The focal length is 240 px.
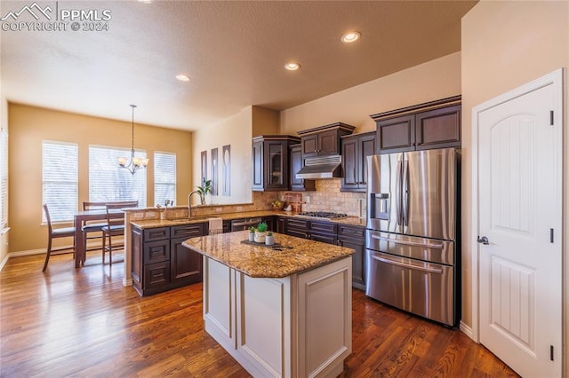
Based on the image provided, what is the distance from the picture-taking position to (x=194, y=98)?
459 centimetres

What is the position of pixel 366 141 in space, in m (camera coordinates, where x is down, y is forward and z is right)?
(-0.70, 3.56, 1.20)

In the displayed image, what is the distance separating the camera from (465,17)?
93.1 inches

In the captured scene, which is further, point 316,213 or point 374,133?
point 316,213

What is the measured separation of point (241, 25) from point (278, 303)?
2601 millimetres

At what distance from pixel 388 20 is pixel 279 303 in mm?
2784

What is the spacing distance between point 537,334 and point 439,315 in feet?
2.72

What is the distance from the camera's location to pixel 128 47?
111 inches

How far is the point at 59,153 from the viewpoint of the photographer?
5316mm

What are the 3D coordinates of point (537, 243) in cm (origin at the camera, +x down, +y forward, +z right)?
(38, 171, 178)

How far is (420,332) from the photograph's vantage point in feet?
7.84

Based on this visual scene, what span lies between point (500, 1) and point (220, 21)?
2485 millimetres

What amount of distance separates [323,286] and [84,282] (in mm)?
3834

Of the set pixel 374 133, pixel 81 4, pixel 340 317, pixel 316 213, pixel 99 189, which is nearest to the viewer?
pixel 340 317

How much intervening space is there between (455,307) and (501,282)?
0.59m

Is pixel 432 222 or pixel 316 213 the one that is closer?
pixel 432 222

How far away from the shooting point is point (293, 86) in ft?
13.4

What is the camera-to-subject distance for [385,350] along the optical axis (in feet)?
6.93

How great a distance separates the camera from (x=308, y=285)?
5.18ft

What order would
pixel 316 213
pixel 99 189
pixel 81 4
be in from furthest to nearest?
pixel 99 189, pixel 316 213, pixel 81 4

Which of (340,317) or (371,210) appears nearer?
(340,317)

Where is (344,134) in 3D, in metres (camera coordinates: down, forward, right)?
(-0.89, 3.97, 0.98)

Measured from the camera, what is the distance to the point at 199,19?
2.38m
